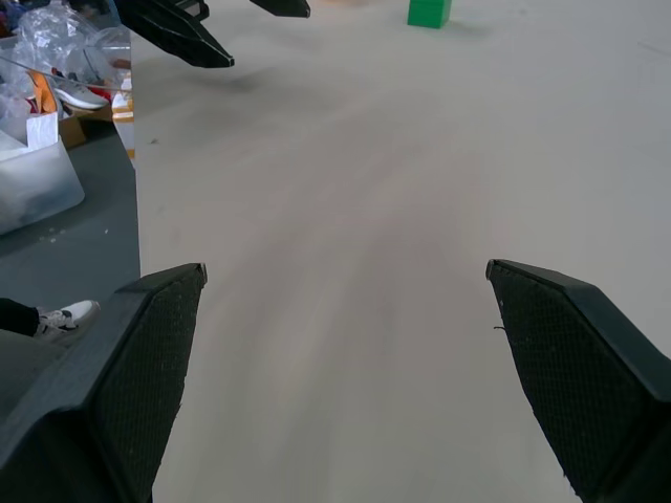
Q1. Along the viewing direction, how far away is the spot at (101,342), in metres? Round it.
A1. 0.06

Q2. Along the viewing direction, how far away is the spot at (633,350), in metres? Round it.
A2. 0.06

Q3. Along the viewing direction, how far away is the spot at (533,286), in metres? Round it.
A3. 0.08

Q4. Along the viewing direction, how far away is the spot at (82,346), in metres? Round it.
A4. 0.06

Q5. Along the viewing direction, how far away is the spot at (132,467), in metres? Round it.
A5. 0.06

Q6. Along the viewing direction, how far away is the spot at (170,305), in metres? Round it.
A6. 0.08

